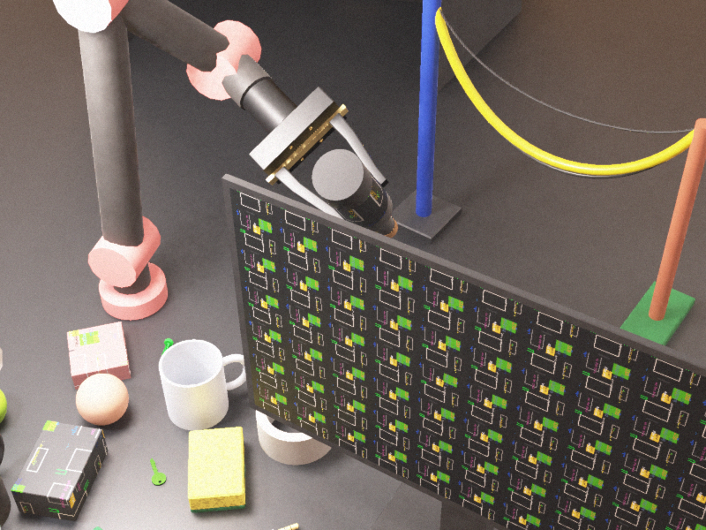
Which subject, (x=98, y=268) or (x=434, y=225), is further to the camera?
(x=434, y=225)

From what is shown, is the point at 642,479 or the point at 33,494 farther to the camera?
the point at 33,494

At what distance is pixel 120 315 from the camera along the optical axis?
1.545m

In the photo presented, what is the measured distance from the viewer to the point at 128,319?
1.547 meters

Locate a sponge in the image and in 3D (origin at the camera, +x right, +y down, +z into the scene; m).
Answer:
(216, 470), at (-0.166, 0.250, 1.321)

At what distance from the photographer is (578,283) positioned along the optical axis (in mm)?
1595

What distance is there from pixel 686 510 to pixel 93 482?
28.62 inches

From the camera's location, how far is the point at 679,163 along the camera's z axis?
1.799m

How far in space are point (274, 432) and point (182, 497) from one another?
138 mm

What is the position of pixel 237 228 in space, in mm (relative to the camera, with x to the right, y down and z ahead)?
(-115, -37, 1080)

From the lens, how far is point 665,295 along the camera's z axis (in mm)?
1484

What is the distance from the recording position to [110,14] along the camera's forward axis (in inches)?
47.14

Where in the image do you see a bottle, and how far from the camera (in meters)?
(354, 192), 1.200 meters

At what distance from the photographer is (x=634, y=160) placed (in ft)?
5.931

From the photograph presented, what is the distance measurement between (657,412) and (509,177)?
2.954 ft

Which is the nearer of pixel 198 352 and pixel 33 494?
pixel 33 494

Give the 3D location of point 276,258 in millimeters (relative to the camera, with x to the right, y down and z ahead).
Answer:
(-76, -7, 1076)

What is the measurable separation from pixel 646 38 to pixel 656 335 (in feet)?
2.644

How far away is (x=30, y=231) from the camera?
169.6cm
